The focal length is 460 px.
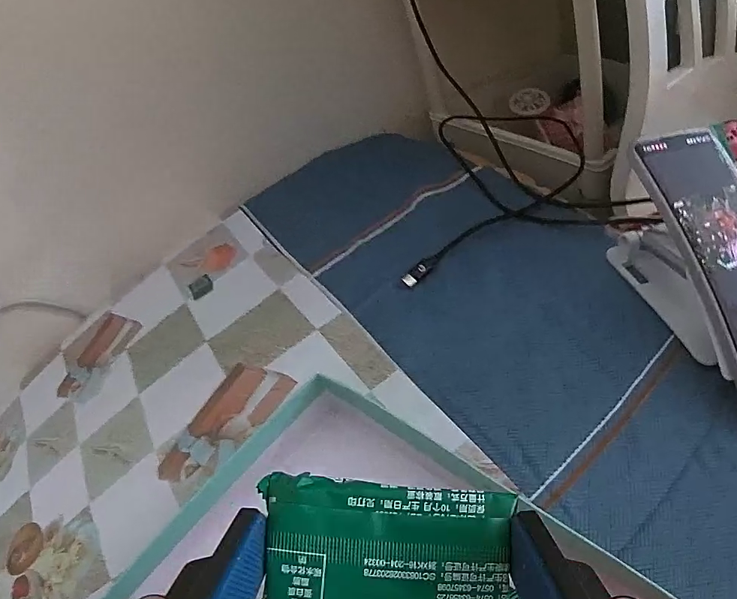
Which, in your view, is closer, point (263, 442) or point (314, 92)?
point (263, 442)

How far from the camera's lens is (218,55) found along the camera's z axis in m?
0.38

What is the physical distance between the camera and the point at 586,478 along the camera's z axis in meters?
0.19

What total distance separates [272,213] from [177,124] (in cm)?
13.0

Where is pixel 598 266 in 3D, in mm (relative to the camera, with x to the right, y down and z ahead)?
(152, -28, 282)

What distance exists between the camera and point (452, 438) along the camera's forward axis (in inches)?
8.73

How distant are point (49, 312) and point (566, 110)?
0.59 meters

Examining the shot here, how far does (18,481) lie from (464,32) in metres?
0.66

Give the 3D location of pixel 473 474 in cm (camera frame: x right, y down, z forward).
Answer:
(4.4, 7.3, 18.1)

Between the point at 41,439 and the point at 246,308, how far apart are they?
0.22 metres

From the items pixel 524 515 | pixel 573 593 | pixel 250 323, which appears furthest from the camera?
pixel 250 323

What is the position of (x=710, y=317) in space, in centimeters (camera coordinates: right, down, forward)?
(17.5, 0.0, 19.1)

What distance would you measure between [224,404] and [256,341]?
51 mm

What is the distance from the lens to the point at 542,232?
1.040 ft

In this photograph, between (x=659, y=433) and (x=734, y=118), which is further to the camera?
(x=734, y=118)

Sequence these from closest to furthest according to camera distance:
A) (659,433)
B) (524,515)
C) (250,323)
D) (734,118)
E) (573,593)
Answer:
1. (573,593)
2. (524,515)
3. (659,433)
4. (250,323)
5. (734,118)

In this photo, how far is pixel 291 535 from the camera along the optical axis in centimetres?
10.2

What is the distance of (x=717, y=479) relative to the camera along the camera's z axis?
165 mm

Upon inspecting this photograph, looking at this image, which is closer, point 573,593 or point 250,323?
point 573,593

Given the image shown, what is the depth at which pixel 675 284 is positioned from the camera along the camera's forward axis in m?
0.25

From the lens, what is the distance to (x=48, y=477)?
278 mm

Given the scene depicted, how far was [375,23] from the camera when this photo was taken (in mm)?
442

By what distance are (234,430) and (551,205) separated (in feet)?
0.92
